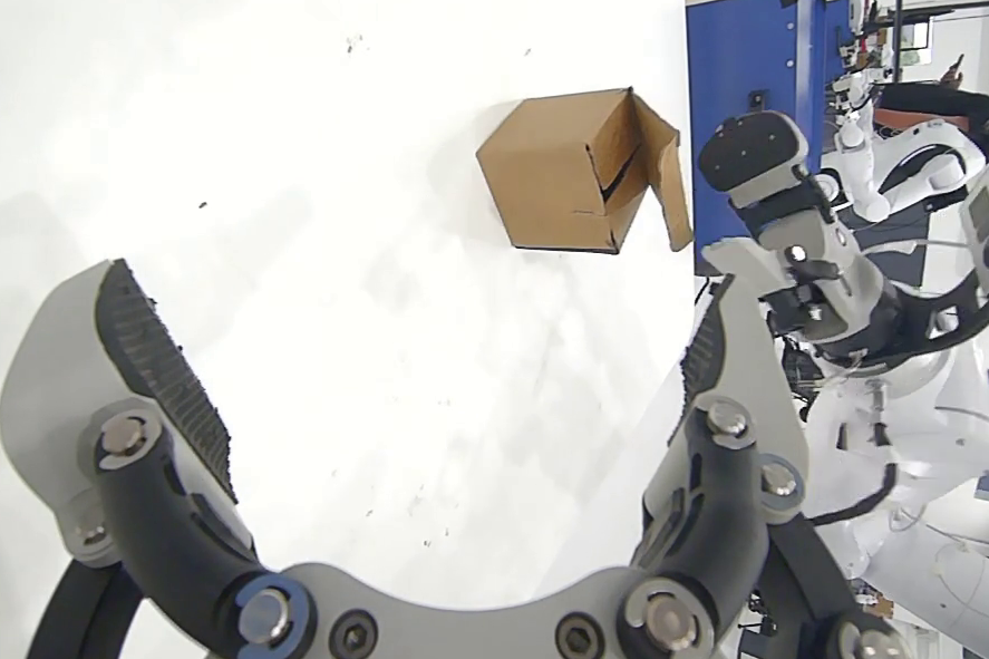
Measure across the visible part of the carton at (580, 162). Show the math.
Physical span ≈ 10.6 cm
Edge pixels: (573, 94), (591, 253)
Span in the image = √((591 − 573)² + (253 − 94)²) = 160 px
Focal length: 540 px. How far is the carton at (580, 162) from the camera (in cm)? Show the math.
Depth = focal length × physical span / span in the image = 540 × 10.6 / 160 = 35.8 cm
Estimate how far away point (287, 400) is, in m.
0.250
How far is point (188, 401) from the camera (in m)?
0.087
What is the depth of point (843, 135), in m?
1.991
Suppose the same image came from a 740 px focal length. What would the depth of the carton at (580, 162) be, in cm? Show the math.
Depth = focal length × physical span / span in the image = 740 × 10.6 / 160 = 49.0 cm
